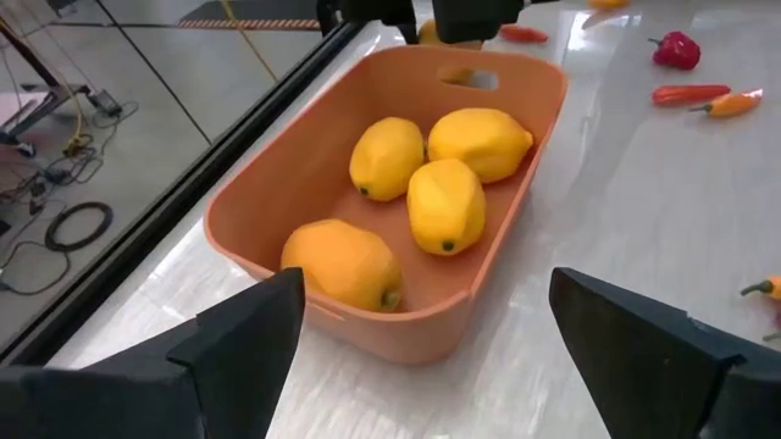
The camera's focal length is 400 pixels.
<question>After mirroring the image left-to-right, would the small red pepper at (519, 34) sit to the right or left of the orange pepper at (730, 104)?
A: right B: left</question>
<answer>A</answer>
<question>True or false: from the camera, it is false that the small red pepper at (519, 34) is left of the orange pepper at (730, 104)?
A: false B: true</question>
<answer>A</answer>
